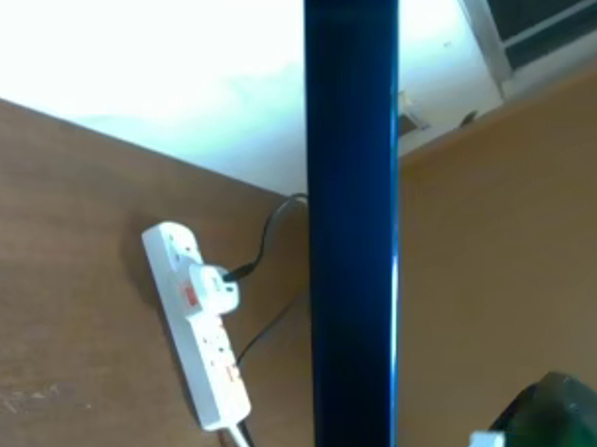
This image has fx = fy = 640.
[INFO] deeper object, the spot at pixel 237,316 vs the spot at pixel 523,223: The spot at pixel 523,223.
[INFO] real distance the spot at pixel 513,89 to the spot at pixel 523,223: 0.201m.
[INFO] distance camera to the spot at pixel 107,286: 0.566m.
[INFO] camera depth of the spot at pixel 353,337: 0.070m.
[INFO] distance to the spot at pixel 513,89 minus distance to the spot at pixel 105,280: 0.375m.
